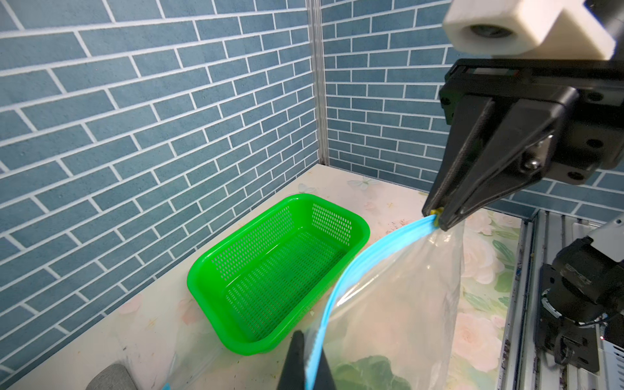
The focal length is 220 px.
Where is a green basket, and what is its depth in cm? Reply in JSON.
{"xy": [269, 279], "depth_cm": 53.4}
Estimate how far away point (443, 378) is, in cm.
35.9
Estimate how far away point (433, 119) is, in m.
0.66
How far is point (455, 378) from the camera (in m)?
0.36
